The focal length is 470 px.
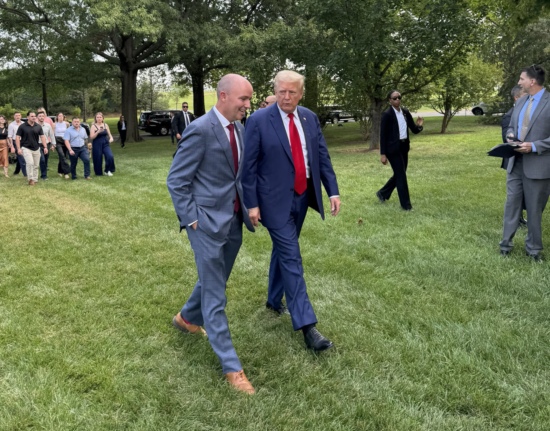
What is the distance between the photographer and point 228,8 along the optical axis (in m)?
23.0

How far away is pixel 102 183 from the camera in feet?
42.0

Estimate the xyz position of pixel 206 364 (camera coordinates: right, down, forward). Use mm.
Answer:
(-522, 1136, 3607)

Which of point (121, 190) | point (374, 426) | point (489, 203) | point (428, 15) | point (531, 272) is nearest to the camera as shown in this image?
point (374, 426)

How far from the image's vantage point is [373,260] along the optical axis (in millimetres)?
5910

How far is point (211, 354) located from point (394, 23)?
1563cm

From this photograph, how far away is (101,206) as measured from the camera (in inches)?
381

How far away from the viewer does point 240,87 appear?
3.12 metres

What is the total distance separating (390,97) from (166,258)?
15.3 feet

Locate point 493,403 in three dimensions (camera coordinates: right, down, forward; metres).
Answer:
(1.40, 1.20, 3.03)

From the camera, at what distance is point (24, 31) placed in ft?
78.9

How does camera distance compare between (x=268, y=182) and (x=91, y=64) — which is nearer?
(x=268, y=182)

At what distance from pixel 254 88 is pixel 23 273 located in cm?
1710

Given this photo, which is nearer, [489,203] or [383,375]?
[383,375]

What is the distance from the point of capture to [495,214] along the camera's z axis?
7.87 meters

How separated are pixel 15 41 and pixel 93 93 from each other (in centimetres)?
4176

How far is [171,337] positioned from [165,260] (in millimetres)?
2174

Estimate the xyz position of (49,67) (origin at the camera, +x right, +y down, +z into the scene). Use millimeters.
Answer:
(-11835, -7788, 24875)

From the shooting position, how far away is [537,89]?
215 inches

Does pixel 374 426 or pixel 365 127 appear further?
pixel 365 127

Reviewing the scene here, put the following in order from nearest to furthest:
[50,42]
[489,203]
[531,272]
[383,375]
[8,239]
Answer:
1. [383,375]
2. [531,272]
3. [8,239]
4. [489,203]
5. [50,42]

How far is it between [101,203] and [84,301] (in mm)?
5596

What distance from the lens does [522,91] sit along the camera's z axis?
23.1ft
